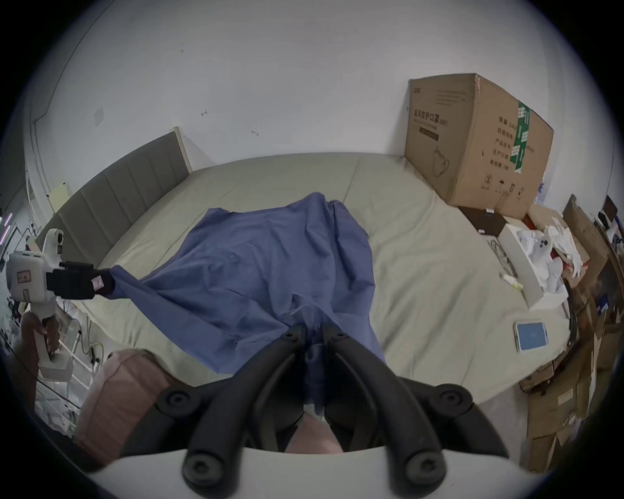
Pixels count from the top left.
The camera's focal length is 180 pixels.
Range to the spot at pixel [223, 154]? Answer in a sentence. The spot at pixel [223, 154] has a depth from the camera of 106.7 centimetres.
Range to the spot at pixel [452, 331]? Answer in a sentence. The spot at pixel [452, 331] has a depth from the camera of 25.5 centimetres.
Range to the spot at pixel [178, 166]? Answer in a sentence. The spot at pixel [178, 166] has a depth from the camera of 97.8 centimetres.
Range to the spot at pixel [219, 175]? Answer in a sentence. The spot at pixel [219, 175] has a depth from the camera of 91.3 centimetres.
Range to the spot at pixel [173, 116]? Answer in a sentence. The spot at pixel [173, 116] has a depth from the camera of 82.5 centimetres.
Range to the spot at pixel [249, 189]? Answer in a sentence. The spot at pixel [249, 189] has a depth from the camera of 69.8 centimetres.
